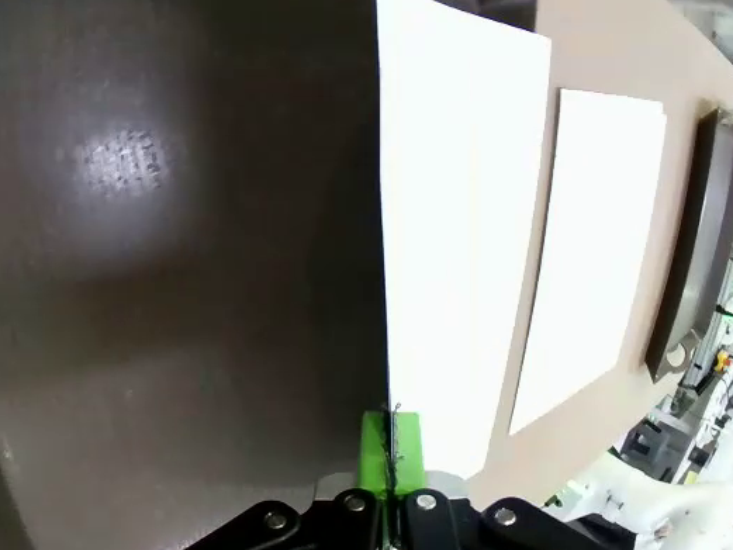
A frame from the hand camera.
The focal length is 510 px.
the spot at (732, 42) rearward offset from the spot at (162, 4): 267 centimetres
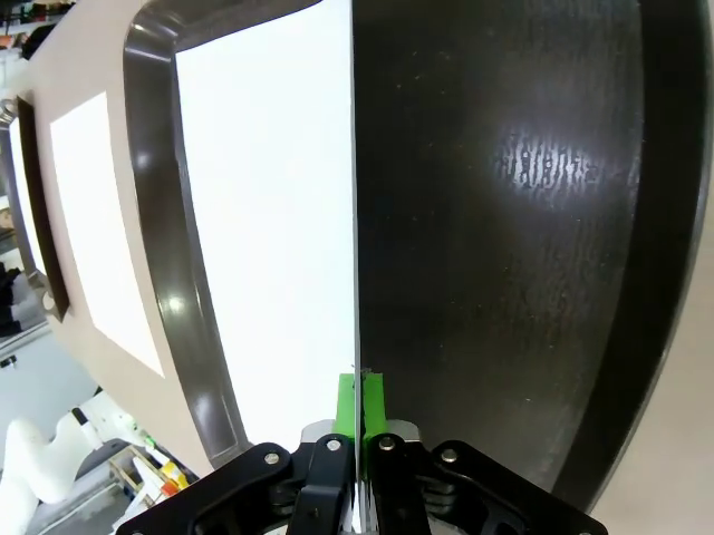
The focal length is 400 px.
the spot at (252, 55) rearward offset from the tray floor at pixel (503, 223): 3 centimetres
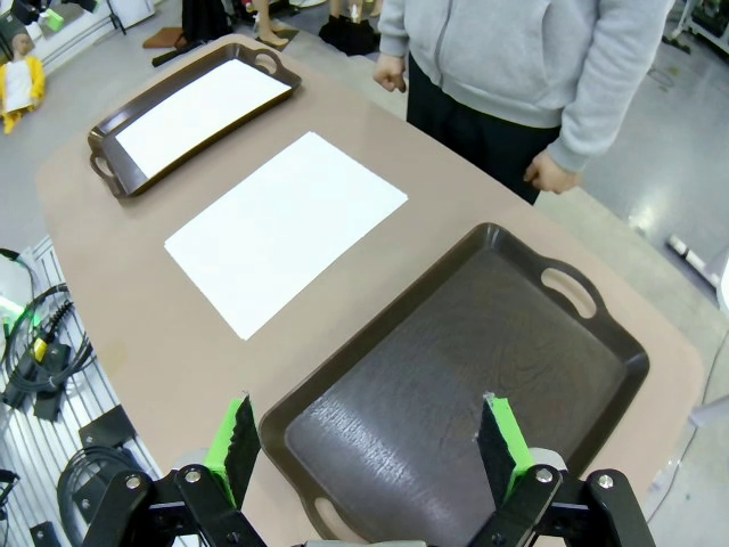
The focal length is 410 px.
the empty tray at pixel (456, 365) rearward offset from the spot at (445, 517): 8 centimetres
